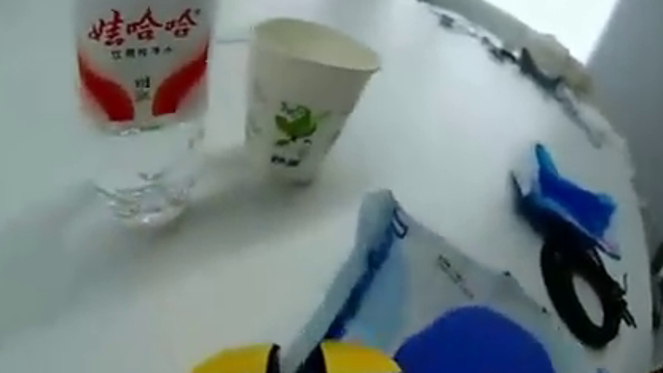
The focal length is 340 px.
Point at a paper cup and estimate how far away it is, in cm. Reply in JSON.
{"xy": [309, 70], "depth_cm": 14.6}
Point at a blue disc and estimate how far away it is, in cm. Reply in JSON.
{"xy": [477, 369], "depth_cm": 12.5}
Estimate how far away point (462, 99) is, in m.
0.41
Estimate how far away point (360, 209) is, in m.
0.20
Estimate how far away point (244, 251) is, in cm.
16.4
